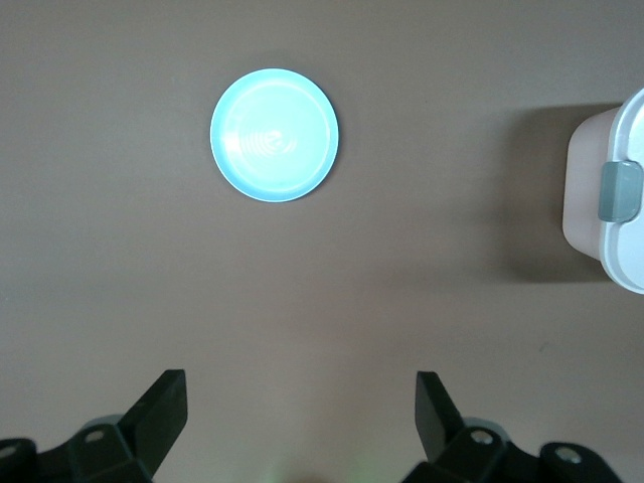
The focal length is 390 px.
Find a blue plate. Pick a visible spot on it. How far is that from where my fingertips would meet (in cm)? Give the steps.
Where the fingertips would meet: at (300, 393), depth ≈ 16.4 cm
Blue plate: at (274, 135), depth ≈ 56.7 cm
Ahead = object depth - fingertip depth = 56.7 - 16.4 = 40.3 cm
Right of the fingertips ≈ -6.4 cm
Down from the fingertips ≈ -22.3 cm
Straight-line distance = √(ahead² + right² + down²) = √(40.3² + (-6.4)² + (-22.3)²) = 46.5 cm
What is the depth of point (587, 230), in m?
0.493
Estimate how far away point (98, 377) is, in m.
0.666
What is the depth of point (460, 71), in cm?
54.3
